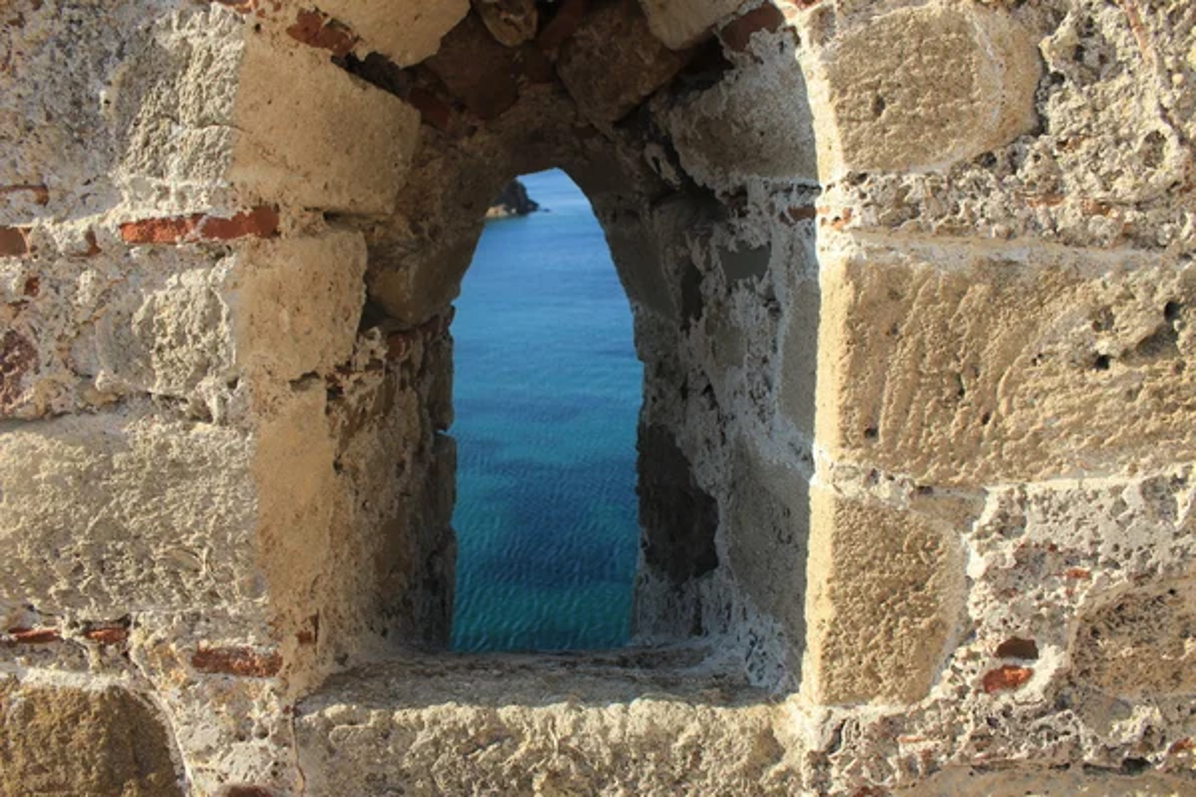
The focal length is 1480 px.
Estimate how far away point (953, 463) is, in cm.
176.4
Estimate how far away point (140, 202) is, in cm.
176.0
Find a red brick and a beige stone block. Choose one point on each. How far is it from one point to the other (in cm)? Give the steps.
Red brick: pixel (202, 228), depth ≈ 175.6 cm
Beige stone block: pixel (878, 600), depth ≈ 180.7 cm
Difference in the image plane ≈ 93.0 cm
Depth difference = 180.7 - 175.6 = 5.1 cm
Total distance = √(difference in the image plane² + depth difference²) = √(93.0² + 5.1²) = 93.1 cm
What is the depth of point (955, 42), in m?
1.681
